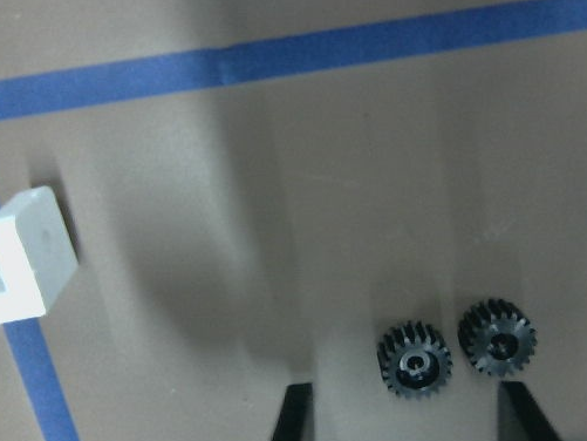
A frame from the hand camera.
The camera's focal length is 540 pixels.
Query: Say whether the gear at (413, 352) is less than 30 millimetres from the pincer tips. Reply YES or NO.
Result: YES
